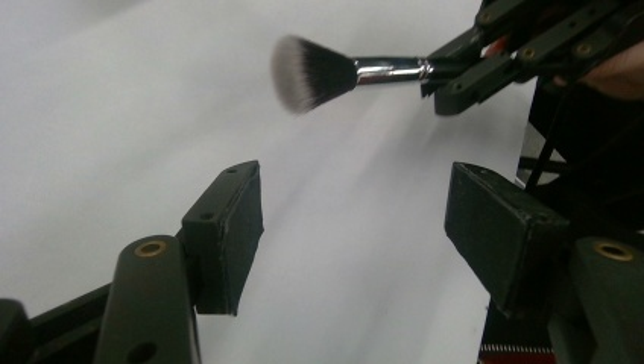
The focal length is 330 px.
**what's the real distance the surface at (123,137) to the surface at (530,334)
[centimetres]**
27.0

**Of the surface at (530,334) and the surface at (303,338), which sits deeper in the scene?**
surface at (530,334)

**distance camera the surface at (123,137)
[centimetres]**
16.1

